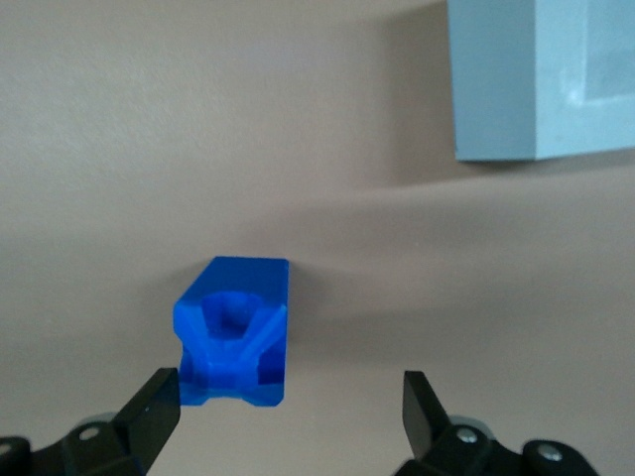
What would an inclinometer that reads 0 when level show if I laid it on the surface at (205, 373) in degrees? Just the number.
20

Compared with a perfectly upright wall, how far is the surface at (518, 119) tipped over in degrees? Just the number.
1

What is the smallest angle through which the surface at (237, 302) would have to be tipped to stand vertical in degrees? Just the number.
62

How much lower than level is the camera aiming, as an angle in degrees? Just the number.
79

